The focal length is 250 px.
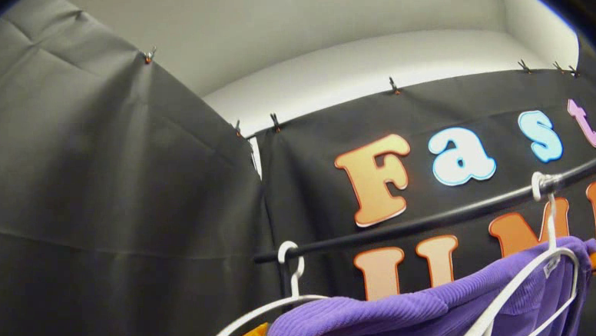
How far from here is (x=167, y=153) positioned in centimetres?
54.6

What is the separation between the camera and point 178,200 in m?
0.517

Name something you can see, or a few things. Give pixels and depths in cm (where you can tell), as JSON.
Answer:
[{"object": "rail", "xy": [440, 216], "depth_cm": 23.1}, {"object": "white hangers", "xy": [502, 319]}, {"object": "purple garment", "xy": [402, 325]}]

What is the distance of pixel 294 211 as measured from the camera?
927 mm

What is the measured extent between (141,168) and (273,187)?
63.3cm

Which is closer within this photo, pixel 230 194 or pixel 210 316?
pixel 210 316

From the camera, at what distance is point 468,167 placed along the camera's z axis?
698 millimetres

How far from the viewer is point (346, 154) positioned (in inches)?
36.48

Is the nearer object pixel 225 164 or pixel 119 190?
pixel 119 190

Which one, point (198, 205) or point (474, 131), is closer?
point (198, 205)

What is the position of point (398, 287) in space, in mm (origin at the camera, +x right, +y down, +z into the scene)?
(323, 399, 627)

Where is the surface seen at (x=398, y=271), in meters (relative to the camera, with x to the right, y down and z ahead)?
(0.320, 0.350, 0.653)

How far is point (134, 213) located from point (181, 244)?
13.8cm

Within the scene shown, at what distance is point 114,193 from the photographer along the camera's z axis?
35.0cm

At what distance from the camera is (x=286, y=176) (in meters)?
1.028

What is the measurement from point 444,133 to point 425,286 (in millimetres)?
610

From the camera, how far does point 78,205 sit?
268mm

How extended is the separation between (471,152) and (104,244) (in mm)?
1042
